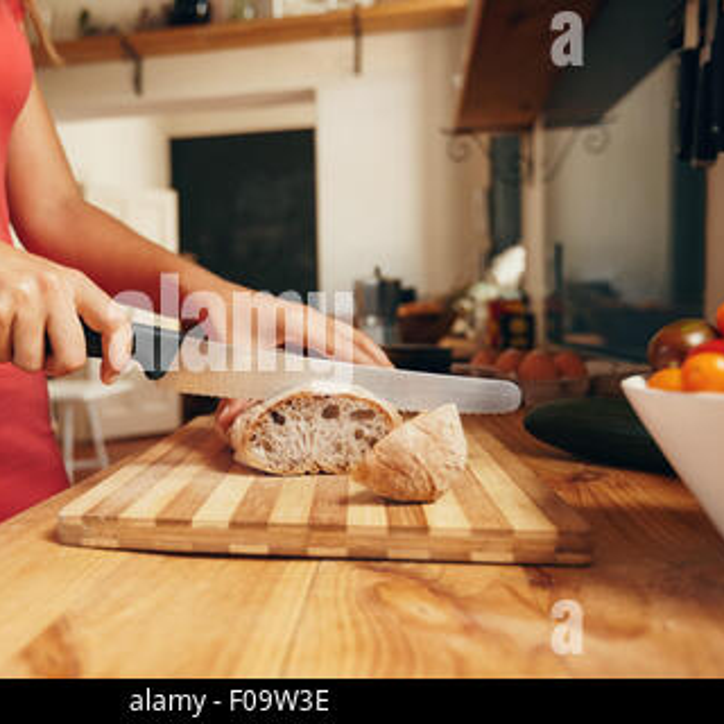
How far off is the kitchen knife near 292,369 from whoever took this picture, in centimetres? A rough figure will do. Don't use digits. sixty centimetres
Please determine how far apart the kitchen knife near 292,369 and the wooden cutting board near 322,507 are. Report lengths in centimetres. A rough figure will do. Don't use digits. fourteen centimetres
